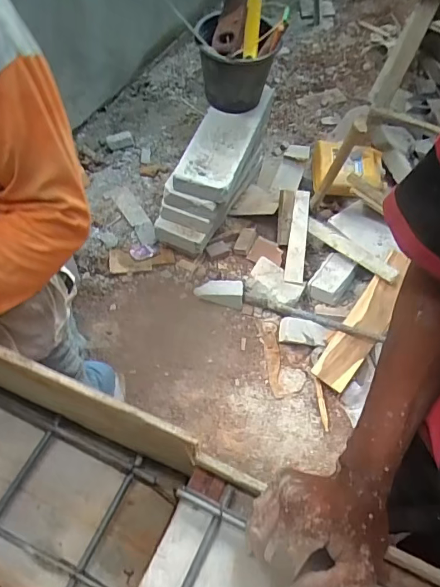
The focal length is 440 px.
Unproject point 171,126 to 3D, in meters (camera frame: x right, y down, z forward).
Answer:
(-0.266, -0.911, 2.422)

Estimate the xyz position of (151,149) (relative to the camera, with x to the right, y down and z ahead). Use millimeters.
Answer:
(-345, -727, 2240)

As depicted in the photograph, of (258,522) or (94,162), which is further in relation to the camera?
(94,162)

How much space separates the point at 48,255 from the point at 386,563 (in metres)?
0.494

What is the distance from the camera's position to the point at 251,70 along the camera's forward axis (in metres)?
1.912

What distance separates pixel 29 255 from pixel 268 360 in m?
1.153

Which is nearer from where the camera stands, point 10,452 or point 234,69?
point 10,452

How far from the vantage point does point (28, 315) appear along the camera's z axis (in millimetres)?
714

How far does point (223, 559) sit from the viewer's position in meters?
0.438

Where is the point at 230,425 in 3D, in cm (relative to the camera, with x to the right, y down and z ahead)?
(3.3, 42.5, 143.1)

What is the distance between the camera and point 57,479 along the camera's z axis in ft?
1.905

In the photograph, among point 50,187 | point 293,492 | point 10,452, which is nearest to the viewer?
point 293,492

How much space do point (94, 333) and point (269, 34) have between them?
1283 millimetres

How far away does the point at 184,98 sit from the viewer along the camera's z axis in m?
2.652

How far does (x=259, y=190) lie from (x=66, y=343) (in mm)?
1393

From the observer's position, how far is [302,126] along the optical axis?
2.614 metres

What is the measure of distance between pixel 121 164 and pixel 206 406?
128.3 cm

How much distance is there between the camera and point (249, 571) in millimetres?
435

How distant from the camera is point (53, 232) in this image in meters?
0.518

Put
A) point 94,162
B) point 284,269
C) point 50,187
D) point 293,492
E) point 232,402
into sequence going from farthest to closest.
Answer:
1. point 94,162
2. point 284,269
3. point 232,402
4. point 50,187
5. point 293,492

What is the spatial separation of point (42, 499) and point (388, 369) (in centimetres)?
45.6

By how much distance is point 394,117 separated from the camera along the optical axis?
2.112m

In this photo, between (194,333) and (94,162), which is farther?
(94,162)
